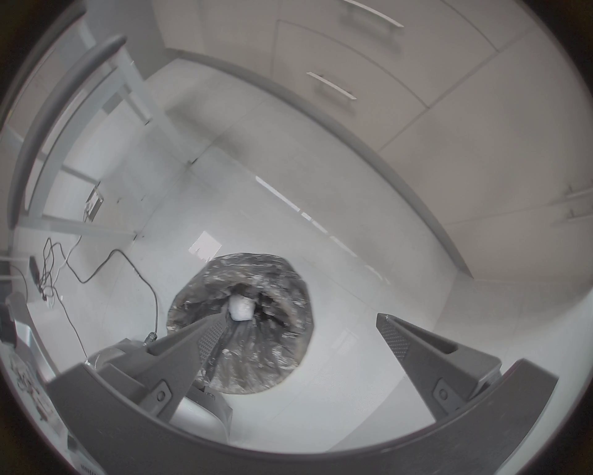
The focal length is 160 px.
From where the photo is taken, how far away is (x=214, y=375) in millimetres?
217

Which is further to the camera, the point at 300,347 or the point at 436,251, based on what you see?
the point at 436,251

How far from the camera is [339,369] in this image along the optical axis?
49.1 cm

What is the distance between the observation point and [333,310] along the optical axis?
0.50 m

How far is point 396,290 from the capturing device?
0.55 m

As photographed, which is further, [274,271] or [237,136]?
[237,136]

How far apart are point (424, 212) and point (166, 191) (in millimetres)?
981

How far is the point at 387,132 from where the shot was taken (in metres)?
0.37

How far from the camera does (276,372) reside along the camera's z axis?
8.96 inches

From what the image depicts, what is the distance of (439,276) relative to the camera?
60.6cm

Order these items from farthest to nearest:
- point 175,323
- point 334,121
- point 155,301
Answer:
point 334,121 → point 155,301 → point 175,323

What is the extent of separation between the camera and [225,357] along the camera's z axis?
0.26 metres

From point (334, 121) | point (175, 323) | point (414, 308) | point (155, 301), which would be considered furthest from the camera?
point (414, 308)

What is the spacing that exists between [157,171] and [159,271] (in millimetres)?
348

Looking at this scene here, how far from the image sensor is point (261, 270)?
9.49 inches

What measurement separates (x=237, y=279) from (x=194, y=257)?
31.1 cm

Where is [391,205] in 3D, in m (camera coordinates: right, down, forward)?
(0.381, -0.130, 0.574)

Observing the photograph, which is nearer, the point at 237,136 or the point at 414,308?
the point at 237,136

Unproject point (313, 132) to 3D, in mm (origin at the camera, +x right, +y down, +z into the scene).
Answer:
(67, -401, 541)

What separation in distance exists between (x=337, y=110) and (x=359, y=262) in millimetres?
500

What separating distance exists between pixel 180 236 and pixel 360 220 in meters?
0.60

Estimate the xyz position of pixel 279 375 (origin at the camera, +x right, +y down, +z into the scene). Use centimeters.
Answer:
(-2.8, 23.8, 22.4)

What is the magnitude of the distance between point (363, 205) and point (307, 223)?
225 mm
